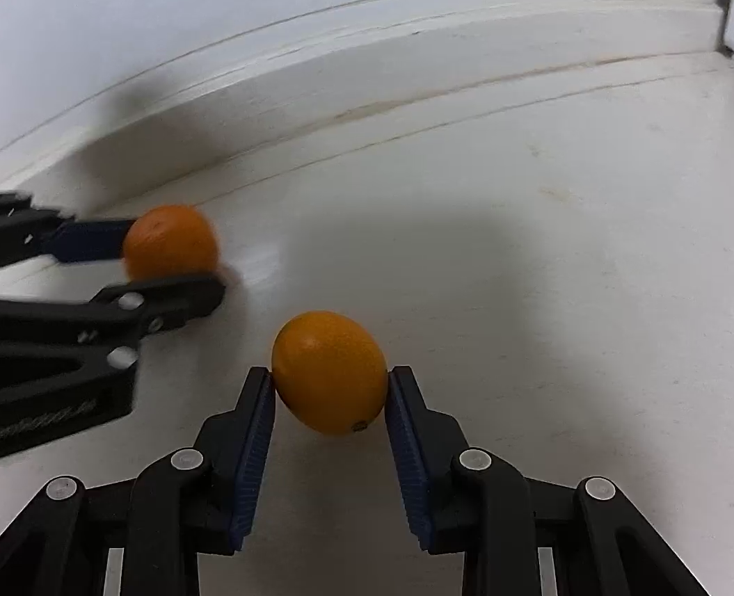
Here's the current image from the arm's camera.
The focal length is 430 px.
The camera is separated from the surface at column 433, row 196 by 7.4 inches.
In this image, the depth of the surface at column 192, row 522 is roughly 2.4 inches.
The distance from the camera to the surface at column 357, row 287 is 6.6 inches.
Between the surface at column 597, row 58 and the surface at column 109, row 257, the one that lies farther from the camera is the surface at column 597, row 58.
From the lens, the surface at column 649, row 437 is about 4.6 inches away.
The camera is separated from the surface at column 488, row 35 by 8.3 inches.
